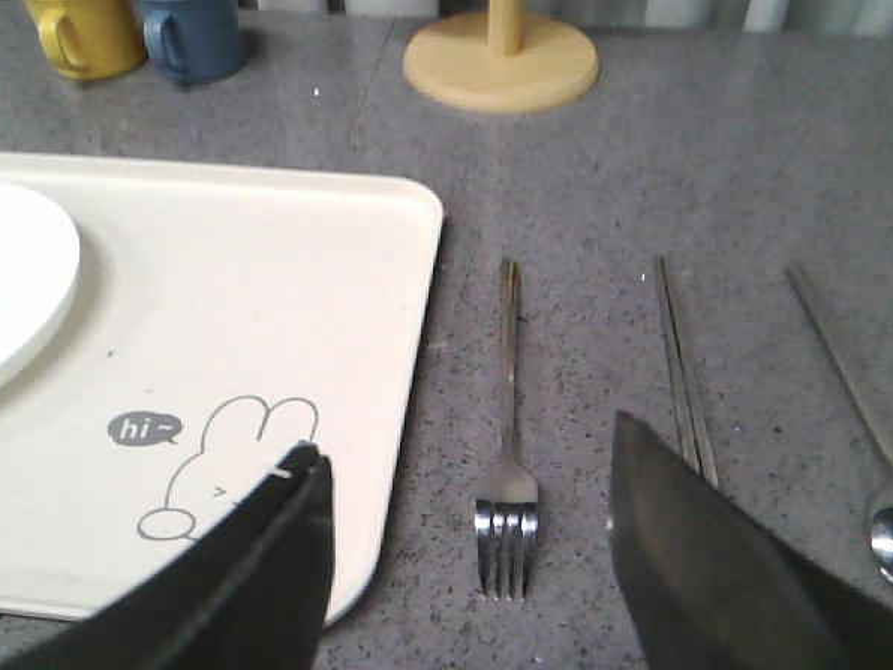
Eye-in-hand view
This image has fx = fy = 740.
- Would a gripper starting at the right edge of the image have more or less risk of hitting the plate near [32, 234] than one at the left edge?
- less
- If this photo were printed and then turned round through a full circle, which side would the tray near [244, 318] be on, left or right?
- left
